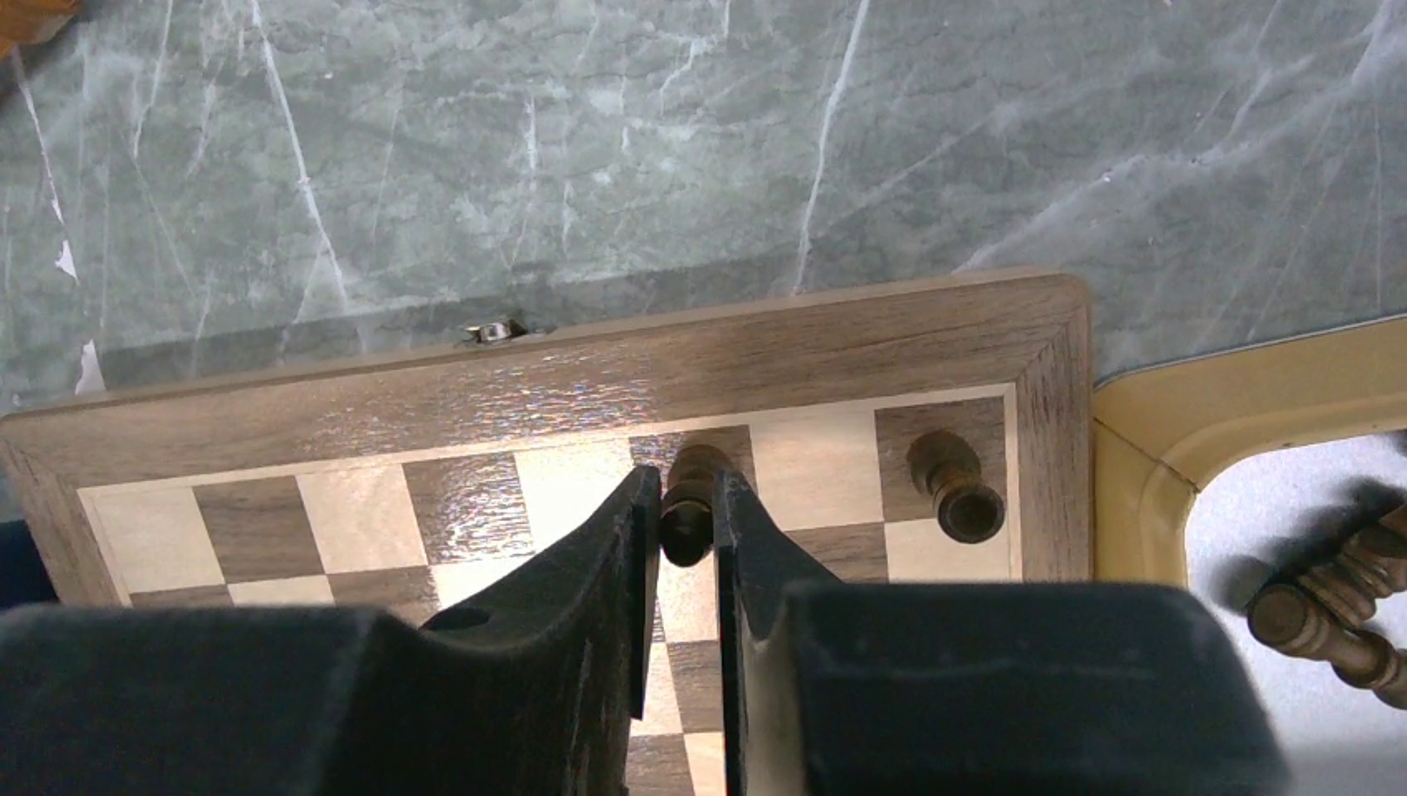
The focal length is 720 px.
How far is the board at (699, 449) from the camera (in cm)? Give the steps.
Actual size ≈ 28.7 cm
Opposite edges: (18, 492), (1088, 425)
Size in pixels = sqrt((1088 - 18)^2 + (492 - 425)^2) = 1072 px
Depth = focal length * actual size / size in pixels = 720 * 28.7 / 1072 = 19.3 cm
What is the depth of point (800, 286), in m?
0.193
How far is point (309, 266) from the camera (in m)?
0.201
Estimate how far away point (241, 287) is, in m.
0.204
